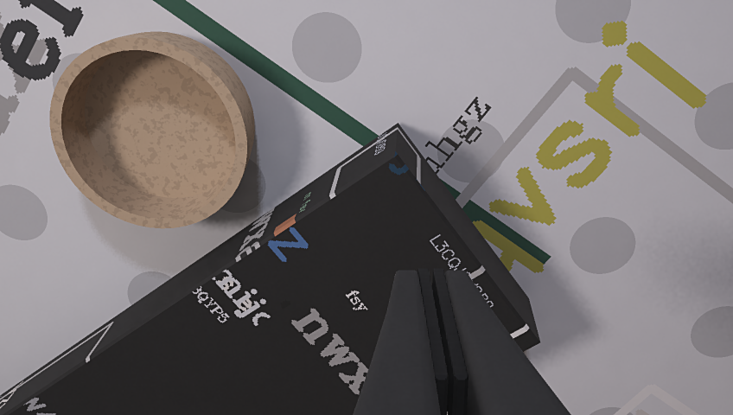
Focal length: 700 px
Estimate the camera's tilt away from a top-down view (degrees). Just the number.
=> 25
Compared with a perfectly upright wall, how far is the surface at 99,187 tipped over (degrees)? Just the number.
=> 3
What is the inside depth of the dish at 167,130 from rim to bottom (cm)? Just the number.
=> 1.1
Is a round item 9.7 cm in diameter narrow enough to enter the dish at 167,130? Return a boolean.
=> false
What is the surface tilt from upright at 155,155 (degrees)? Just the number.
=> 90
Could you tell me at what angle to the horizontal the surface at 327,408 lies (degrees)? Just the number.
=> 0
